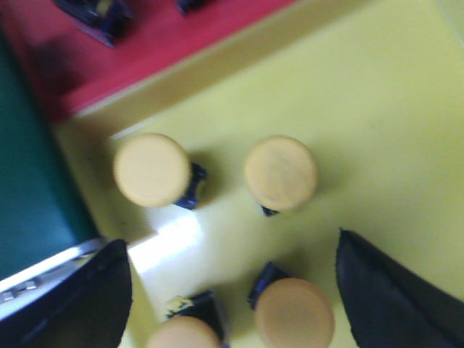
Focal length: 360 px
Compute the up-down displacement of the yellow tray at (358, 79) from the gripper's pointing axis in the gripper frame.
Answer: I'd say 3.8 cm up.
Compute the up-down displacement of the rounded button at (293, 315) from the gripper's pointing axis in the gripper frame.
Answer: I'd say 5.6 cm down.
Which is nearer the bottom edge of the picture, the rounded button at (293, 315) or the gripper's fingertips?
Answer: The rounded button at (293, 315) is nearer the bottom of the picture than the gripper's fingertips.
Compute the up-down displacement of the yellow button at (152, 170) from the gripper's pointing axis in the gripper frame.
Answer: I'd say 0.5 cm up.
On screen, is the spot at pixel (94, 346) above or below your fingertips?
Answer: The spot at pixel (94, 346) appears below the fingertips in the image.
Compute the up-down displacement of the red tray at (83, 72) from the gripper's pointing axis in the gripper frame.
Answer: I'd say 4.2 cm up.
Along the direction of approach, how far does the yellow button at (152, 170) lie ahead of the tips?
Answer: It's 7.0 cm.
